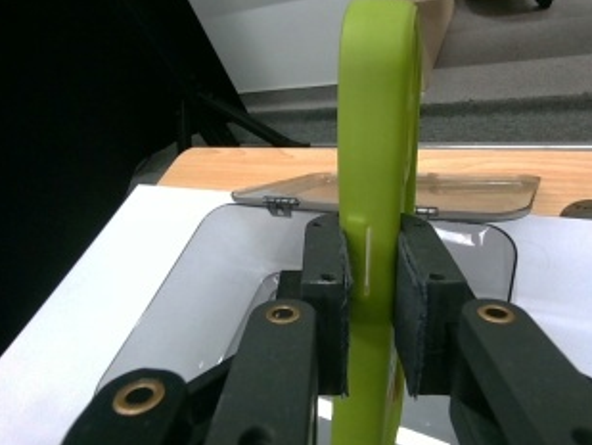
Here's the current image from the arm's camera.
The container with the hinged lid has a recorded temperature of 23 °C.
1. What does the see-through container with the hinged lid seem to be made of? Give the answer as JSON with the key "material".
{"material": "plastic"}
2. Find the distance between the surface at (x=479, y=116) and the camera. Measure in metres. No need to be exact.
1.34
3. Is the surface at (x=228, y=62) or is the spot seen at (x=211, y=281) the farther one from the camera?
surface at (x=228, y=62)
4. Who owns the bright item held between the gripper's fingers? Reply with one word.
Unknown
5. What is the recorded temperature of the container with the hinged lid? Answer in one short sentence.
Its recorded temperature is 23 °C.
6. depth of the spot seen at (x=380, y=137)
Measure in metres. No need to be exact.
0.07
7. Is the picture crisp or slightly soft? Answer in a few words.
Slightly soft and grainy
